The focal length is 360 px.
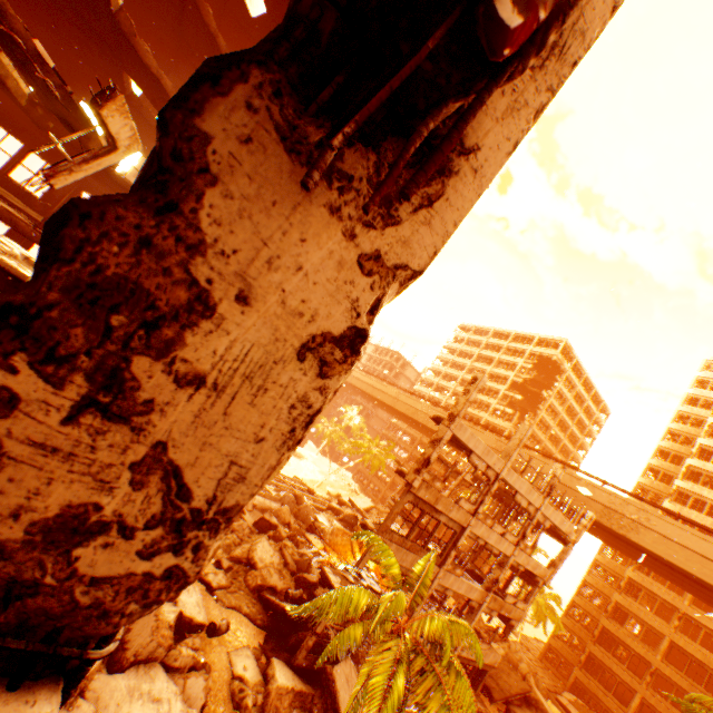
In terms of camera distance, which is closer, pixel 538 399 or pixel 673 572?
pixel 673 572

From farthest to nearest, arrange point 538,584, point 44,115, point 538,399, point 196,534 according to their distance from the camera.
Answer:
point 538,399
point 538,584
point 44,115
point 196,534

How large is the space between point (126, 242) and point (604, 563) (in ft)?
203

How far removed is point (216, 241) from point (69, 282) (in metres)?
0.24

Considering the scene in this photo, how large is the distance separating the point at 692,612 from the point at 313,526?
3886 centimetres

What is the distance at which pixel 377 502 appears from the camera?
67000mm

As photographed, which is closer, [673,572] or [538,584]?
[538,584]

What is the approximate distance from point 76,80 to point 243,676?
24.9 metres

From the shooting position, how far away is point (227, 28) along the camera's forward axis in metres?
16.2

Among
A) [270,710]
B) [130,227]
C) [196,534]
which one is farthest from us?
[270,710]

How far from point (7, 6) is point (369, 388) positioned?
6070 centimetres

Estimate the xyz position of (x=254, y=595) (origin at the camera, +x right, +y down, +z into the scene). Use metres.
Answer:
(-5.15, 12.08, 18.02)

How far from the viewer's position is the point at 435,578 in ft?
57.6

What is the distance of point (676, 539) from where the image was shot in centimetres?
2633

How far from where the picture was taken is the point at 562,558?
2412 centimetres

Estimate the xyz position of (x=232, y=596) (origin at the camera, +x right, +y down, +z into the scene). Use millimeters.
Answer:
(-5880, 11364, 16875)

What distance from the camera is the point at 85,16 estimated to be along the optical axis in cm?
1052

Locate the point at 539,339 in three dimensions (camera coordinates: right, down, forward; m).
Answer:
(32.96, -3.11, 64.12)

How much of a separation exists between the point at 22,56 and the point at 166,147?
7.55 m

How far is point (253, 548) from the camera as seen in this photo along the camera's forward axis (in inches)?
786

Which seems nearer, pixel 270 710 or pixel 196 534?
pixel 196 534

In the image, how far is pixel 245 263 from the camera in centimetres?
68

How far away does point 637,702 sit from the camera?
113 feet
